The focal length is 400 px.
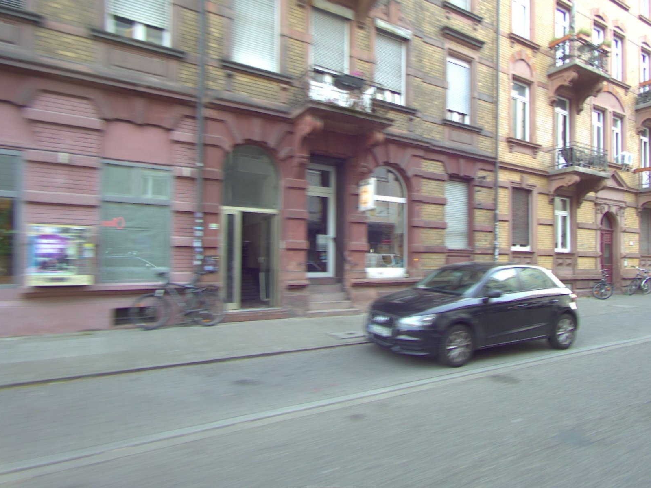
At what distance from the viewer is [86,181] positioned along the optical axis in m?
7.48

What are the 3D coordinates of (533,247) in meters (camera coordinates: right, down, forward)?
(7.40, 0.11, 14.09)

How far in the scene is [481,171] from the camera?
1284cm

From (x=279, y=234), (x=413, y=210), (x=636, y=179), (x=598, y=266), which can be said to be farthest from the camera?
(x=636, y=179)

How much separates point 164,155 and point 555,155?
42.5 ft

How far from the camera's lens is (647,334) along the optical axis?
25.1ft

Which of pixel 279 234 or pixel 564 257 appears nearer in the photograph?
pixel 279 234

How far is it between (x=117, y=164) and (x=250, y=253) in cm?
494

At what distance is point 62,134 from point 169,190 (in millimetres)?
1967

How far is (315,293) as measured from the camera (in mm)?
9771

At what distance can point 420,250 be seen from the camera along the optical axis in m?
11.5

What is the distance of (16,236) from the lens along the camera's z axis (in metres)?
6.95

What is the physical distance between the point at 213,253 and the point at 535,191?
11.6 metres

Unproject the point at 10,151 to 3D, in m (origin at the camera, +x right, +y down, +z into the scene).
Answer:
(-5.33, -1.51, 6.90)

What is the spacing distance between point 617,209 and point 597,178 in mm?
3529

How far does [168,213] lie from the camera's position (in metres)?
8.14

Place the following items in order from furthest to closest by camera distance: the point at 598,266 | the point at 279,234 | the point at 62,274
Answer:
the point at 598,266
the point at 279,234
the point at 62,274

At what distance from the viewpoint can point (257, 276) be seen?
468 inches

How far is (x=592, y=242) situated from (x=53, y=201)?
58.9 ft

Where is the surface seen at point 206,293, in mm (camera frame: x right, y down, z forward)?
(-2430, 965, 8255)

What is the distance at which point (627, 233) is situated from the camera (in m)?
17.4

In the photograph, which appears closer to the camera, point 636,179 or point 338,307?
point 338,307
